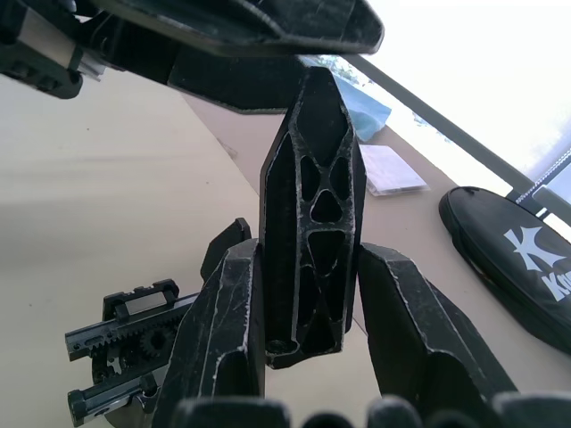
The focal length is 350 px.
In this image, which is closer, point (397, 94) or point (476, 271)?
point (476, 271)

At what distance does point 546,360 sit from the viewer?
342 millimetres

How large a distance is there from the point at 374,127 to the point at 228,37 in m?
0.553

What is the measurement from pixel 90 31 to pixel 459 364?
0.125 metres

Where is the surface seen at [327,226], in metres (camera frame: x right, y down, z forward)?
(0.010, 0.004, 0.088)

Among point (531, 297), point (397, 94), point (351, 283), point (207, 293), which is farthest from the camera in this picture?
point (397, 94)

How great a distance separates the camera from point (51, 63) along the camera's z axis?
0.312 ft

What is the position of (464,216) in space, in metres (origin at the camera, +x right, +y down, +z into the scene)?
(0.229, 0.009, 0.453)

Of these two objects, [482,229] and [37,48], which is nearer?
[37,48]

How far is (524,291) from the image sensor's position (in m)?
0.374

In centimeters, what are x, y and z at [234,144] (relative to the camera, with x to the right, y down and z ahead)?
(-6.4, -7.6, 41.2)

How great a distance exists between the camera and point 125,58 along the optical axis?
111mm

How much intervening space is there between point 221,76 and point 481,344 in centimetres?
10.5

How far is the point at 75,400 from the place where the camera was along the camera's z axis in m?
0.122

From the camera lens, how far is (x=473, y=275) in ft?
1.331

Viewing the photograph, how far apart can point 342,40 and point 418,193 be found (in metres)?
0.475

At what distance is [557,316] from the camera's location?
1.167ft

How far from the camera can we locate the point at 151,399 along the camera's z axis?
5.39 inches

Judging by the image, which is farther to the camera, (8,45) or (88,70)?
(88,70)

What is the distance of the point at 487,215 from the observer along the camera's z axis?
0.466m

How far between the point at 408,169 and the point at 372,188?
112 mm

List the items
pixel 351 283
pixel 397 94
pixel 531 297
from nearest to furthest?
pixel 351 283 → pixel 531 297 → pixel 397 94

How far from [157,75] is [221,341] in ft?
0.308
